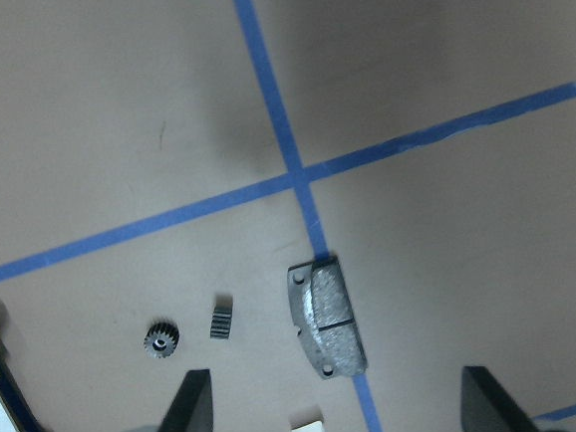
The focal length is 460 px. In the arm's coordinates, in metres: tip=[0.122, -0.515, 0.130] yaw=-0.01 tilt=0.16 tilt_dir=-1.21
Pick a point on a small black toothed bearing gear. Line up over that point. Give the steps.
Small black toothed bearing gear: at (161, 338)
Spot straight below the gripper: (304, 245)
Offset right in the image: about -0.098 m
Offset up in the image: about -0.060 m
Image right, in the arm's axes = (cos(yaw), sin(yaw)) = (cos(-0.01), sin(-0.01)) = (1.000, -0.010)
Image up, in the arm's axes = (-sin(yaw), cos(yaw)) = (0.010, 1.000)
Move = offset right * image right + offset up * image up = -0.098 * (1.000, -0.010) + (-0.060) * (0.010, 1.000) = (-0.099, -0.059) m
Goal = tip + move = (0.122, -0.515) + (-0.099, -0.059) = (0.023, -0.574) m
Distance to move = sqrt((-0.099)^2 + (-0.059)^2) = 0.115 m
Lined up already (within 0.02 m)? 0.115 >= 0.02, so no
